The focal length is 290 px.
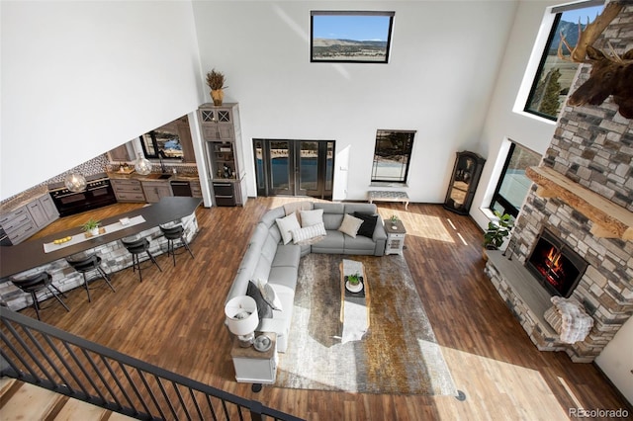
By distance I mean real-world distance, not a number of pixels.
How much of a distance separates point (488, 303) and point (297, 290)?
3.38m

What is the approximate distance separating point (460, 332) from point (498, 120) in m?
4.90

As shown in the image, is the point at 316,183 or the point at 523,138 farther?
the point at 316,183

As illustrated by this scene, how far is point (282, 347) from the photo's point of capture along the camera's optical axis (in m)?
4.18

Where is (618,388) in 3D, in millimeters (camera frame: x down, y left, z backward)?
(2299, -3891, -3730)

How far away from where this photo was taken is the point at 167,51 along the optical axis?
5.54m

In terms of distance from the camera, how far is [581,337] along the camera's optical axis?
12.7ft

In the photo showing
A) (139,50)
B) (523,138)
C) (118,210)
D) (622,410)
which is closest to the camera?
(622,410)

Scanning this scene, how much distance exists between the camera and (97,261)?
5000mm

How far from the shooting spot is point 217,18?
6516 millimetres

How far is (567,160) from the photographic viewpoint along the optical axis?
432 cm

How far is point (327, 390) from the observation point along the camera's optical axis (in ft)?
12.4

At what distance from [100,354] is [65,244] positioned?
4448mm

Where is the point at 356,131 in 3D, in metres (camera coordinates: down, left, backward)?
(-2.06, -1.05, -7.59)

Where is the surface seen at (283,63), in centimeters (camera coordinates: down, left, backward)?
(-350, 79, -690)

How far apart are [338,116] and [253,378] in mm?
6046

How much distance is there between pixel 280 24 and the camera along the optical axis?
6520 mm

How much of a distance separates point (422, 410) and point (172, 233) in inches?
199

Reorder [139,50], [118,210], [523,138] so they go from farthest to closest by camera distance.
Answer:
1. [118,210]
2. [523,138]
3. [139,50]

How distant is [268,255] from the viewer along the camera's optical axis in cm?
532

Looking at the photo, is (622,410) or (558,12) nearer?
(622,410)

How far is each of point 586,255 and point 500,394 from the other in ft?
7.27

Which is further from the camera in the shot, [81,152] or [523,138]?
[523,138]
